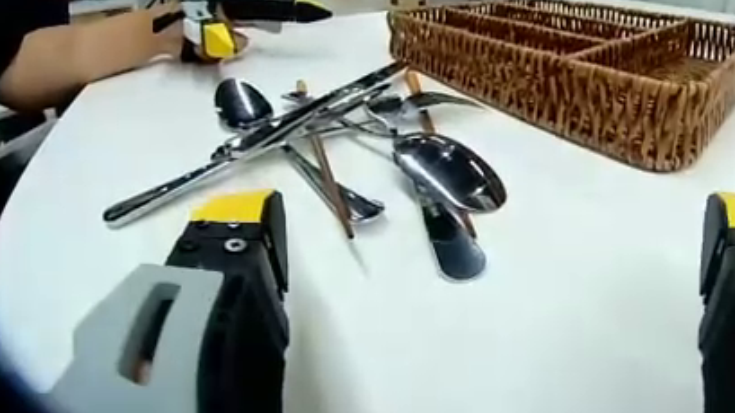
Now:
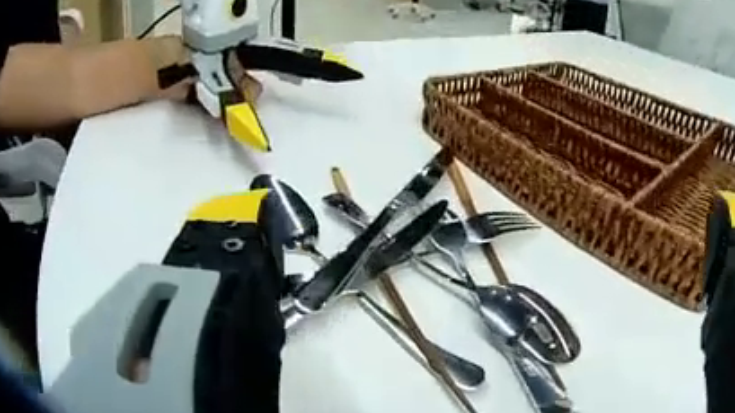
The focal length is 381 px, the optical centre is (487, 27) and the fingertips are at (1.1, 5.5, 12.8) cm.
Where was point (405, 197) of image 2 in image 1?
[354, 86]
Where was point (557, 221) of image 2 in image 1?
[502, 100]
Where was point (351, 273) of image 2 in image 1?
[283, 131]
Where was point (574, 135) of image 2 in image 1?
[527, 34]
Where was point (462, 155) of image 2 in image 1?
[420, 66]
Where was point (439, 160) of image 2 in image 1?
[395, 66]
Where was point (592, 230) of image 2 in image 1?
[533, 98]
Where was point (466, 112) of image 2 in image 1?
[418, 21]
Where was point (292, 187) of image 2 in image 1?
[253, 86]
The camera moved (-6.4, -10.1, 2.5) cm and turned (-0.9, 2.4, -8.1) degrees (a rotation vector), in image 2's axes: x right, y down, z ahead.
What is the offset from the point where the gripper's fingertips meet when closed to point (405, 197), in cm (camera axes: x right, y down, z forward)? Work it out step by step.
In image 1: (354, 86)
Lens distortion: too large to triangulate
Depth ≈ 26.0 cm
Right of the camera ≈ -6.2 cm
Down from the camera ≈ 12.8 cm
Offset = (right, down, depth) - fingertips = (-6.2, 12.8, 26.0) - (1.1, 5.5, 12.8) = (-7.3, 7.3, 13.2) cm
Between the fingers? no
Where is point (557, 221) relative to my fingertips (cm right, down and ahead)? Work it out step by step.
In image 1: (502, 100)
Lens distortion: too large to triangulate
Depth ≈ 26.4 cm
Right of the camera ≈ 5.4 cm
Down from the camera ≈ 15.1 cm
Offset = (right, down, depth) - fingertips = (5.4, 15.1, 26.4) - (1.1, 5.5, 12.8) = (4.3, 9.6, 13.6) cm
Between the fingers? no
